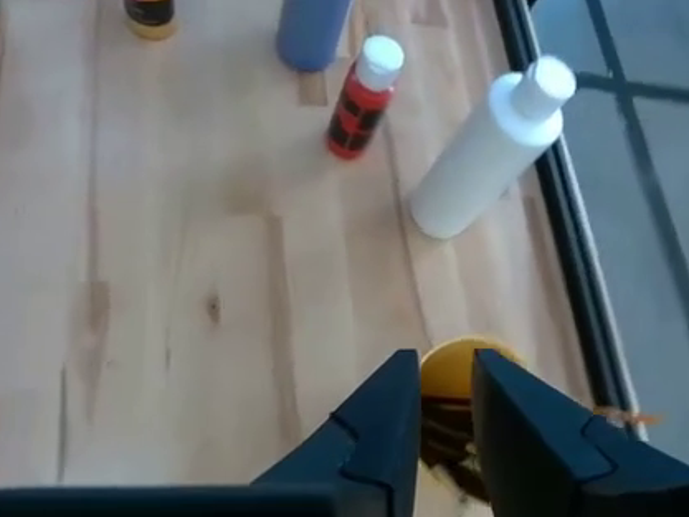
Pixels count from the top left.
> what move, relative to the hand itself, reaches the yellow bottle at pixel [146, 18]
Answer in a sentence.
The arm brings its fingertips to the yellow bottle at pixel [146, 18] by translating the gripper 19.5 centimeters to the left, 9.8 centimeters up and 32.3 centimeters forward.
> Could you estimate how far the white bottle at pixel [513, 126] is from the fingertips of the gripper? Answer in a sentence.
From the fingertips, the distance to the white bottle at pixel [513, 126] comes to 22.5 centimeters.
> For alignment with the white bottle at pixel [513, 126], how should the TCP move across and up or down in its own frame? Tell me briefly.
Shift 5.0 centimeters to the right and 3.2 centimeters up.
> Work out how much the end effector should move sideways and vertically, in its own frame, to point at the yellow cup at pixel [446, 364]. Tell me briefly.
Go 1.2 centimeters to the right and 9.0 centimeters down.
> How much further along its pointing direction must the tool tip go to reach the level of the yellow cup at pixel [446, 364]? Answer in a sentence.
In the gripper's forward direction, the gap from the tips to the yellow cup at pixel [446, 364] measures 16.7 centimeters.
